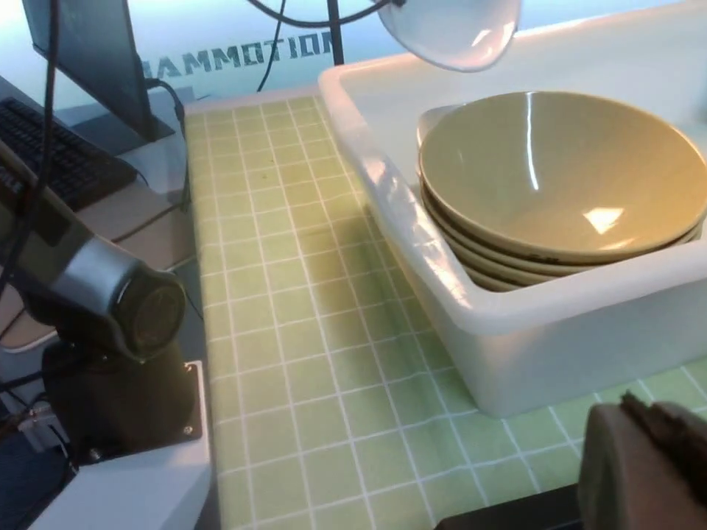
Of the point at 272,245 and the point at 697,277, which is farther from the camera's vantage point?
the point at 272,245

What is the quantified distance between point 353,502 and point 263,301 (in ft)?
0.733

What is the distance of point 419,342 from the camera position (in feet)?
1.828

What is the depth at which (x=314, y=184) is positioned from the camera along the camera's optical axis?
75.3 centimetres

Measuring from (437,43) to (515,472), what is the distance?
0.318 metres

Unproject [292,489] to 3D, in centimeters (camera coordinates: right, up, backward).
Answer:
(-4.3, -15.9, -47.1)

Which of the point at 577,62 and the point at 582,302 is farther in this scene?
the point at 577,62

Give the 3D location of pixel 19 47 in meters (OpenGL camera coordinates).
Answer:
(-0.580, 0.379, -1.192)

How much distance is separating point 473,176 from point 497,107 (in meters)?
0.062

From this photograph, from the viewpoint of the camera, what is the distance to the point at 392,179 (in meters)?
0.478

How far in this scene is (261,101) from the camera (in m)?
0.925

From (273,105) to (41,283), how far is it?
1.793ft

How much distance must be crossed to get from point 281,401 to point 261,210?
263 millimetres

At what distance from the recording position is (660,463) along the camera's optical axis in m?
0.094

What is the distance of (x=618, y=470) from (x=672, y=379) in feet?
1.467

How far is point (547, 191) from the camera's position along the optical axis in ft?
1.683

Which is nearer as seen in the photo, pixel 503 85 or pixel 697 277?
pixel 697 277

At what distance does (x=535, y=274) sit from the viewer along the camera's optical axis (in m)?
0.434

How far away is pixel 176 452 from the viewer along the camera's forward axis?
52.6cm

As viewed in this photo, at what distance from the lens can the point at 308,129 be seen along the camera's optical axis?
0.849 metres

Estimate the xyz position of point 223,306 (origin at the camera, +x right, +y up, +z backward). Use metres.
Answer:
(-0.120, -0.039, -0.621)
